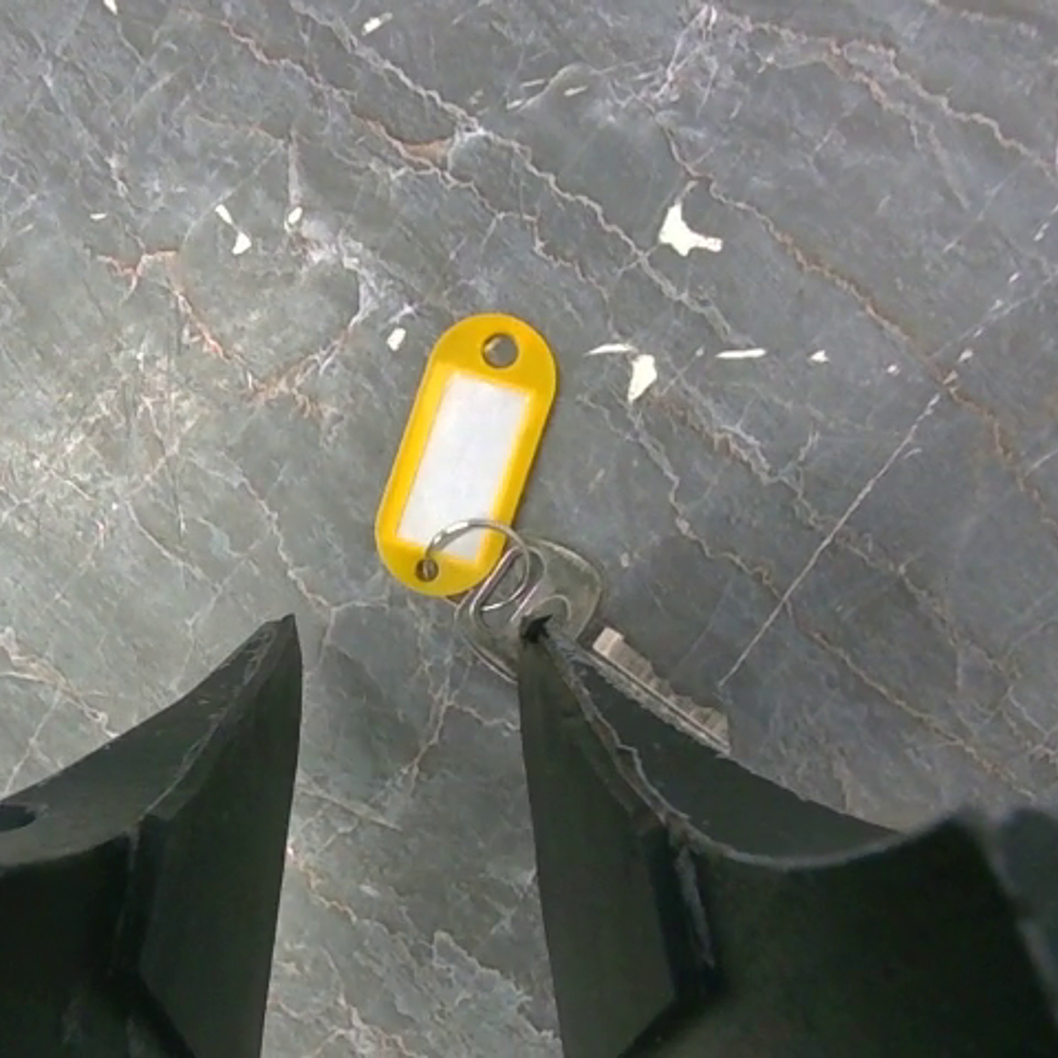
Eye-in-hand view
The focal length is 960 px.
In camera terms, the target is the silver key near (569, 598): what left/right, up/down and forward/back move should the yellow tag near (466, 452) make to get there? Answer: right: 0.7 inches / down: 1.0 inches / forward: 0.1 inches
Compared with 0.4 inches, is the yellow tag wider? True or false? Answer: true
